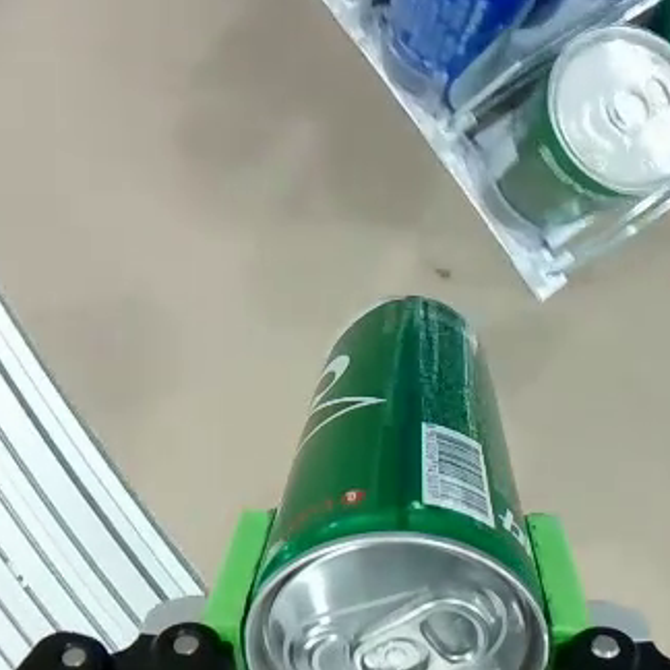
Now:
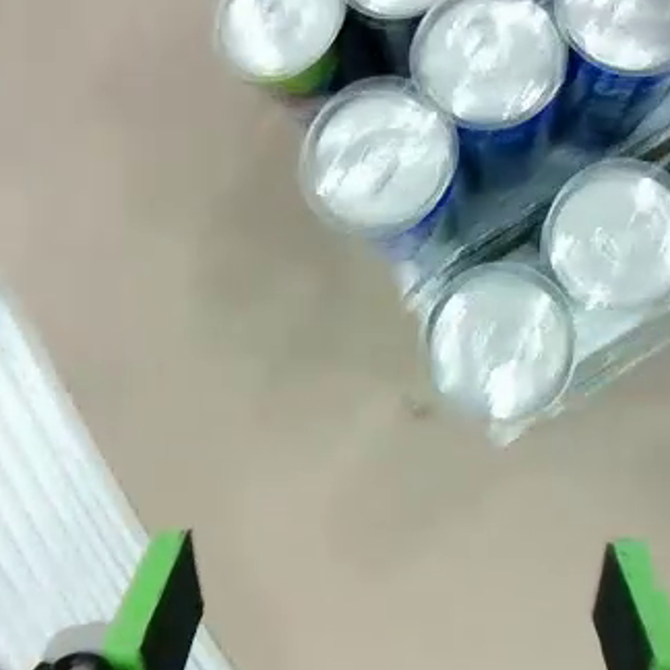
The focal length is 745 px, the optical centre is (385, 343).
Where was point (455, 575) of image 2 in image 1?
hidden
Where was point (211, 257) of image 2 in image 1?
[197, 114]
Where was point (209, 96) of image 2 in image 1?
out of view
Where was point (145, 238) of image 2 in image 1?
[115, 99]
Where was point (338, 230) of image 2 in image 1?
[343, 78]
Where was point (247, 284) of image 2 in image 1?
[239, 140]
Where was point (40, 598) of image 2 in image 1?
out of view
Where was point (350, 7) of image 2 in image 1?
out of view
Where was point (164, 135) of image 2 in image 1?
out of view
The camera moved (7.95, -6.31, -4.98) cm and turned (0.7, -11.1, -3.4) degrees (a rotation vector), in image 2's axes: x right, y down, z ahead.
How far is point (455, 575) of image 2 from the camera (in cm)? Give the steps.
Same point in image 1: hidden, so can't triangulate
Depth by eye ≈ 39.2 cm
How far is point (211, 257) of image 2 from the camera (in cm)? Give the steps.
Same point in image 1: (197, 114)
Lens distortion: too large to triangulate
Depth by eye ≈ 40.6 cm
